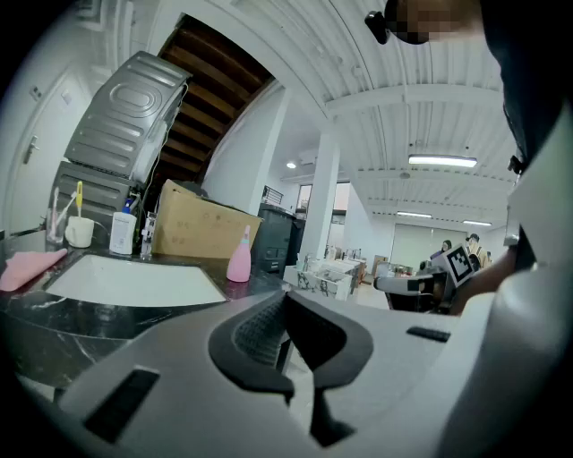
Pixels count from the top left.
closer: the spot at x=259, y=141 or the spray bottle at pixel x=239, y=259: The spray bottle at pixel x=239, y=259
camera-to-spot at x=258, y=249 distance: 1.30 m
closer to viewer the spot at x=378, y=247 vs the spot at x=246, y=259: The spot at x=246, y=259
the spot at x=313, y=197 depth value: 1.70 m
the spot at x=254, y=260 observed depth: 1.30 m
